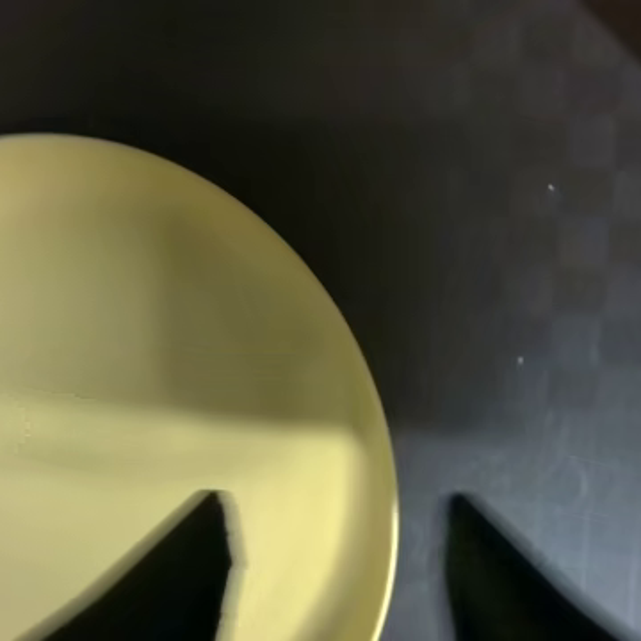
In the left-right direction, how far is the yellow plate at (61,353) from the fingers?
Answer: 7.9 centimetres to the left
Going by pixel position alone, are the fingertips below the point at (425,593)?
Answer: no
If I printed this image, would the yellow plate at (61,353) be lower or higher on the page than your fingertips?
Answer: higher
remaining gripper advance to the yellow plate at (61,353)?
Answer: 7.9 centimetres
